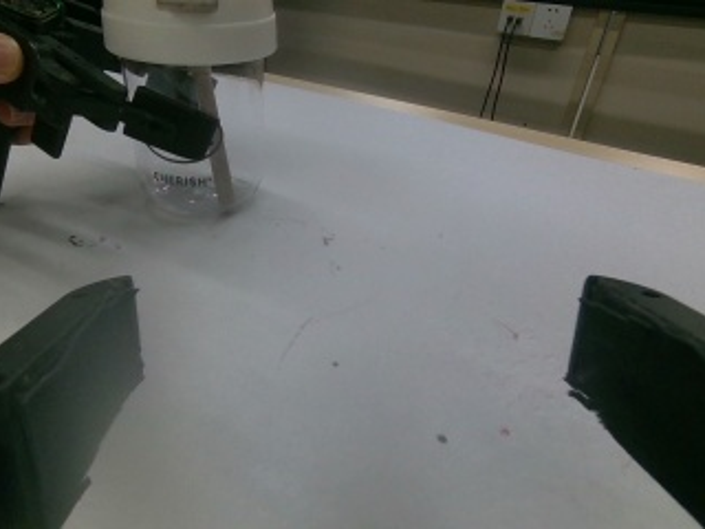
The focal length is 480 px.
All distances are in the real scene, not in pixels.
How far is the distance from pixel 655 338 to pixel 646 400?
1.0 centimetres

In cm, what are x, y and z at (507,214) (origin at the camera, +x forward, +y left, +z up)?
(29.3, -9.2, 3.0)

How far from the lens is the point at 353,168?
1.090 feet

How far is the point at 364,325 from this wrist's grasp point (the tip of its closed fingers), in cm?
9.2

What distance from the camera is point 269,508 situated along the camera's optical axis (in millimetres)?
135

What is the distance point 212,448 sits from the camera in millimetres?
149

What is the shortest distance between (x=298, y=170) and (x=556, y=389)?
211 mm

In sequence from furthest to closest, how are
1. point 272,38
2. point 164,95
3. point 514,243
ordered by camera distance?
point 514,243
point 272,38
point 164,95

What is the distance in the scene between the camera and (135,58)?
0.661 feet

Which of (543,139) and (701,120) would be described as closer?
(543,139)

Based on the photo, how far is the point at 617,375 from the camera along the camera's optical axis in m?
0.084

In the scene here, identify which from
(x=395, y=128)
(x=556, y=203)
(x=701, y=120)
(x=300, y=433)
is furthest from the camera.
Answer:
(x=701, y=120)

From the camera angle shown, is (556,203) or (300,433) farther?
(556,203)

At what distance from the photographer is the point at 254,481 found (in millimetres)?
141

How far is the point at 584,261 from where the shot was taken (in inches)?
10.12

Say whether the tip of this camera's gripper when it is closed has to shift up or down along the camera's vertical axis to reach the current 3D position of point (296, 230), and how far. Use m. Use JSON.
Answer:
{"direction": "up", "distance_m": 0.025}

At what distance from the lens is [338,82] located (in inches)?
62.96

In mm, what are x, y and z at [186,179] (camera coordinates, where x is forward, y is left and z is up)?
(240, 86, 44)

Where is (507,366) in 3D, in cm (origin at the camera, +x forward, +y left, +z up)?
(19.0, -5.9, -4.0)

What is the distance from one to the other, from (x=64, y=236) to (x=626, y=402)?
0.832ft

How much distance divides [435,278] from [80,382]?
0.186 metres

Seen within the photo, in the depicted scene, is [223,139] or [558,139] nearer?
[223,139]

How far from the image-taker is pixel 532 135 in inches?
18.34

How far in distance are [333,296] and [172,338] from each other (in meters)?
0.072

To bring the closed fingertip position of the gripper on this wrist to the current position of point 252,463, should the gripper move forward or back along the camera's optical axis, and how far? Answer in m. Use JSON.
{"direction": "forward", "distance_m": 0.033}

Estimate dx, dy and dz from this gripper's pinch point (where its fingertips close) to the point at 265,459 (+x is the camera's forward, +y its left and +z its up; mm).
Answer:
(35, 27, -55)

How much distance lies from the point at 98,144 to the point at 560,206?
0.323m
